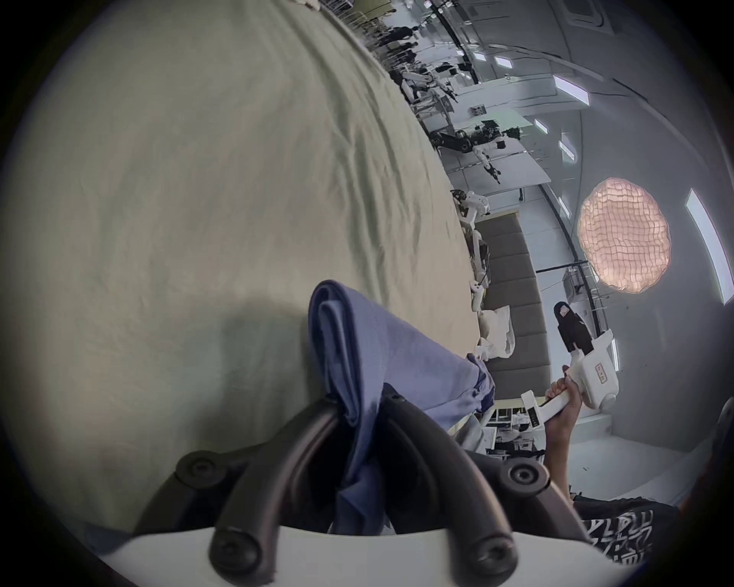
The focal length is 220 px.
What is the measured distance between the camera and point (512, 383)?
840 mm

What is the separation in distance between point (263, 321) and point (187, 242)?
0.163ft

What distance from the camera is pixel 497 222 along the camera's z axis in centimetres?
119.8

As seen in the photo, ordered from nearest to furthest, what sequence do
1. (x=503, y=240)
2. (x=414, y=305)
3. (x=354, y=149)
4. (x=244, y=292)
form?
(x=244, y=292)
(x=354, y=149)
(x=414, y=305)
(x=503, y=240)

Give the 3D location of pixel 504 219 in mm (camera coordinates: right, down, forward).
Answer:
(887, -484, 1175)

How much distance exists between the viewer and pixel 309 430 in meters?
0.066

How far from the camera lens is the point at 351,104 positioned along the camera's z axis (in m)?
0.200

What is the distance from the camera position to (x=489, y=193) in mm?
2441

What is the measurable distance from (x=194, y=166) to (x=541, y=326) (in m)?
1.267

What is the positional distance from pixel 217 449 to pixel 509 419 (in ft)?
12.957

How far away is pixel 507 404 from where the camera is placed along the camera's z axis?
2.588 feet

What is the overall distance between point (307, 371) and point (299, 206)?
9.5 centimetres

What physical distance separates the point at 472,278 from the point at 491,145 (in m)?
2.205

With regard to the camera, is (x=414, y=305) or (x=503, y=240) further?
(x=503, y=240)

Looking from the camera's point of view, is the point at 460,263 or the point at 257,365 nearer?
the point at 257,365

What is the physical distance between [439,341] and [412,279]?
4.71 inches

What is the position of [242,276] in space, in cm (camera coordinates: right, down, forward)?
(-5.5, -0.8, 8.6)

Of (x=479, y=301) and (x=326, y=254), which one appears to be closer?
(x=326, y=254)

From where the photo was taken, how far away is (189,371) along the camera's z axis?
0.060 meters

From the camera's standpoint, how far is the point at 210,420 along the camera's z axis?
0.061m

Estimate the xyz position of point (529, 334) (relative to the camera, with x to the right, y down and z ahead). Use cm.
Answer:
(81.8, 20.3, 88.4)

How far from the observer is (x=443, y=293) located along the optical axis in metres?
0.379

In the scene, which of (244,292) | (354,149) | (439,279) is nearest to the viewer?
(244,292)
